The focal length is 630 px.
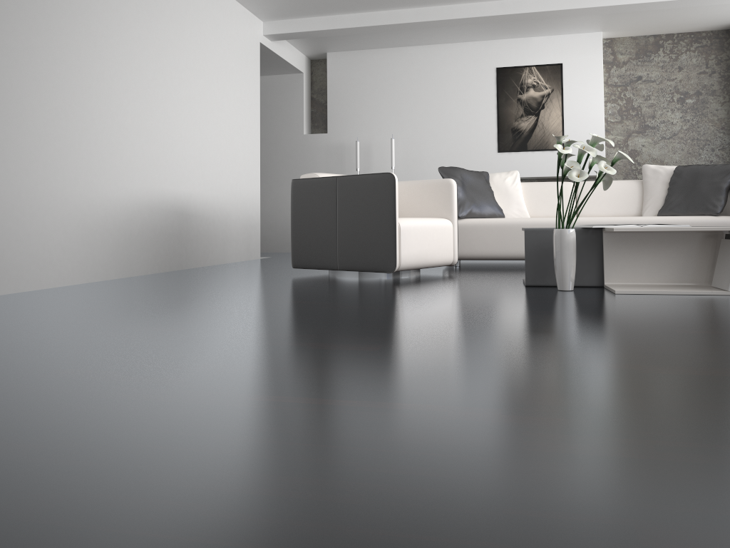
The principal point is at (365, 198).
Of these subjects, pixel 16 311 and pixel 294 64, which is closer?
pixel 16 311

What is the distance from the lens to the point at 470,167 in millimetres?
7408

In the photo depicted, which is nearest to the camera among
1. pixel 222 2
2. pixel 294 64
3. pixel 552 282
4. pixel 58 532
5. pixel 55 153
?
pixel 58 532

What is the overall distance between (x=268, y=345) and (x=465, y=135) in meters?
5.94

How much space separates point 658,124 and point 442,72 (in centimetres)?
255

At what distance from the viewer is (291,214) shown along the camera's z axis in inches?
170

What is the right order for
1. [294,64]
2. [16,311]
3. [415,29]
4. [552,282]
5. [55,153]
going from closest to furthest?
[16,311] → [552,282] → [55,153] → [415,29] → [294,64]

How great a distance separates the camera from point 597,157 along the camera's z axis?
3.16 meters

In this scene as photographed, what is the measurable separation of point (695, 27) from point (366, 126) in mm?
3878

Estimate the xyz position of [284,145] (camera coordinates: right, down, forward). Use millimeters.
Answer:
(-1017, -668, 7963)

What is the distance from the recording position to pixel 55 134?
11.9 feet

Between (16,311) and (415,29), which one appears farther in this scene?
(415,29)

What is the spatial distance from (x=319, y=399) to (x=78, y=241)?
120 inches

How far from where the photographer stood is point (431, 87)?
7552 mm

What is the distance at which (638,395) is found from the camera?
1243mm

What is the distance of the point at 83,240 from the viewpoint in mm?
3827

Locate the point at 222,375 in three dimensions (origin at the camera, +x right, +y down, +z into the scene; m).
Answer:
(-0.33, 0.41, 1.44)

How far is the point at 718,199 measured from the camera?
185 inches

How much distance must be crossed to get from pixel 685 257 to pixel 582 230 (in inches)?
20.2

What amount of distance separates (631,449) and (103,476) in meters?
0.77

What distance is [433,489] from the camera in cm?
81

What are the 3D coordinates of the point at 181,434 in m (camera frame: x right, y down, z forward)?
(-0.30, 0.39, 1.04)

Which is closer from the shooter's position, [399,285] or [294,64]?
[399,285]
